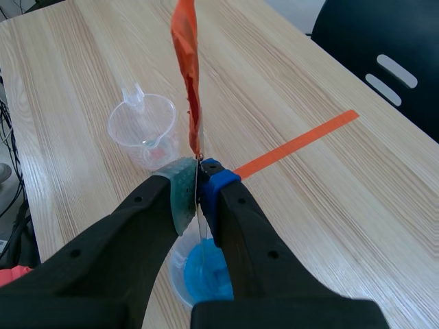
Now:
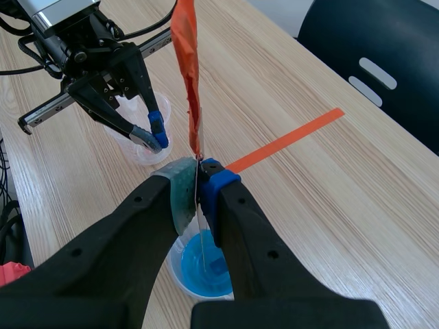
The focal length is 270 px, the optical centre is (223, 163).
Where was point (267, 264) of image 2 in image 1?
on the gripper
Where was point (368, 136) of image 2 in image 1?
[384, 139]
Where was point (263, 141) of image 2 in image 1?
[272, 145]
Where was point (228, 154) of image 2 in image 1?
[235, 158]
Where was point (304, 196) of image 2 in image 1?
[314, 203]
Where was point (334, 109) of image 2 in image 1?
[347, 111]
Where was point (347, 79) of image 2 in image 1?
[363, 77]
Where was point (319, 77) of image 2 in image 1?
[332, 76]
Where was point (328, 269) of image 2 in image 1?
[336, 281]
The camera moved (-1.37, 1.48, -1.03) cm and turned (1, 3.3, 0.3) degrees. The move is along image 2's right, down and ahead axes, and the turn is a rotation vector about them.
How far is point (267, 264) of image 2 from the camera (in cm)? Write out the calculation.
Match in image 1: it moves with the camera, so can't triangulate
Estimated depth ≈ 6.3 cm
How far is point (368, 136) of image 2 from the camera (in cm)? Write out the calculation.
Match in image 1: (384, 139)
Lens distortion: small
With the camera's turn undone = (384, 139) rotated by (-1, -3.3, -0.3) degrees = (363, 144)
Shift in y = 144 - 136 = 8 px, too small to triangulate
Estimated depth ≈ 45.2 cm
